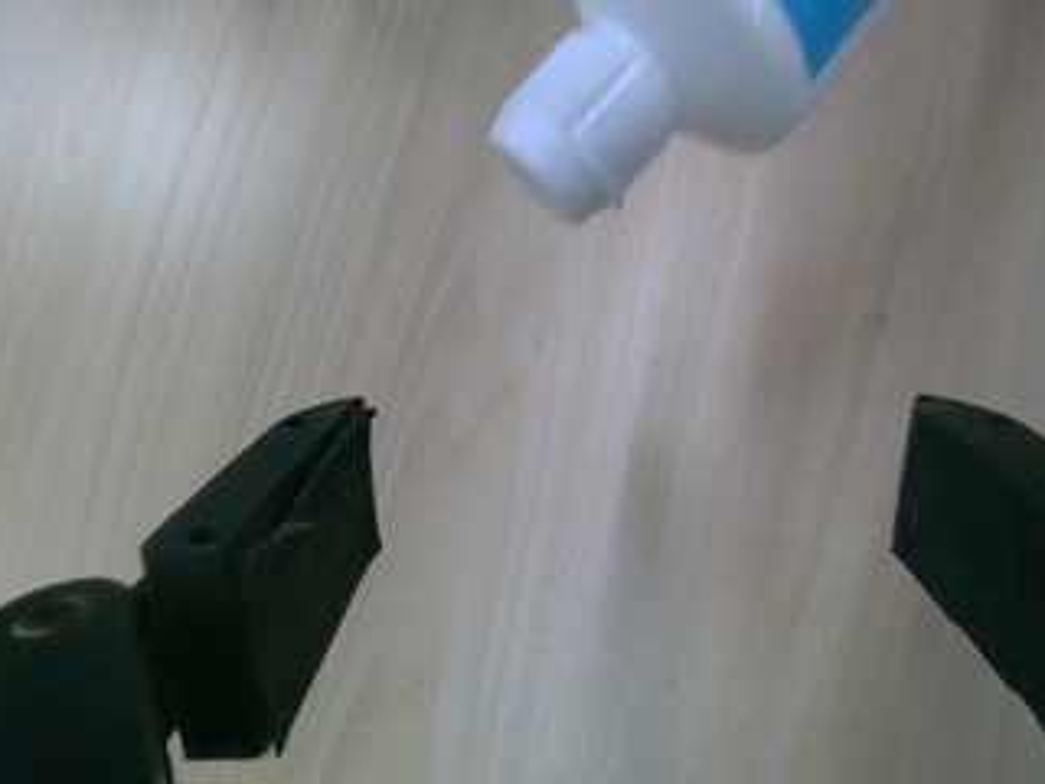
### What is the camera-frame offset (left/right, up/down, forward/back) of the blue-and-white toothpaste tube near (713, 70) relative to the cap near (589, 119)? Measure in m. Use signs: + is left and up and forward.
[-0.013, 0.005, -0.002]

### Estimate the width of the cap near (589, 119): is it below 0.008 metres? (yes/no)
no

